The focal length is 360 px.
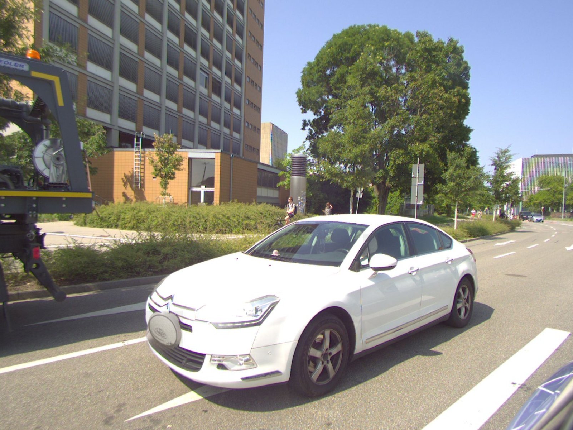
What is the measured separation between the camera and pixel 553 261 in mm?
11896

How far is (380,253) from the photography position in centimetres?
415

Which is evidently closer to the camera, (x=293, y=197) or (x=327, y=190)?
(x=293, y=197)

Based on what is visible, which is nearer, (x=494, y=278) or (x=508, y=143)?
(x=494, y=278)

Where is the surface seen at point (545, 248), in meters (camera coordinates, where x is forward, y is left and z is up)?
(16.43, -11.35, -1.40)

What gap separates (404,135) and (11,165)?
104 ft

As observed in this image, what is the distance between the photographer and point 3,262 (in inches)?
208

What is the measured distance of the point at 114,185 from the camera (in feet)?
86.9

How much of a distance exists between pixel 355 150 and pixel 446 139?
87.2 feet

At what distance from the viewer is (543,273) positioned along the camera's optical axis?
935 cm

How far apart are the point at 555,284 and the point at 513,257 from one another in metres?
5.37

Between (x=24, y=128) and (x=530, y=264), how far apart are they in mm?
12966

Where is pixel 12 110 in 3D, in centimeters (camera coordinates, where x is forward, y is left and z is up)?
(522, 423, 156)

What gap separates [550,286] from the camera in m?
7.63

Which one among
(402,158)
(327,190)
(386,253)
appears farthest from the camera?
(327,190)

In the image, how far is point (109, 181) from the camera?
2656 cm

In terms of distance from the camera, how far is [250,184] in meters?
29.5

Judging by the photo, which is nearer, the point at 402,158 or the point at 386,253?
the point at 386,253

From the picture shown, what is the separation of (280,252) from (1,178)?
178 inches

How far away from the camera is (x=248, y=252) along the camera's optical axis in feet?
13.0

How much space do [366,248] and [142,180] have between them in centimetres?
2539

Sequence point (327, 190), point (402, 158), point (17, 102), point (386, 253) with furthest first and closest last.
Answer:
point (327, 190), point (402, 158), point (17, 102), point (386, 253)

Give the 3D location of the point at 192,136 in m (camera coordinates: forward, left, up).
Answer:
(42.89, 11.57, 9.24)
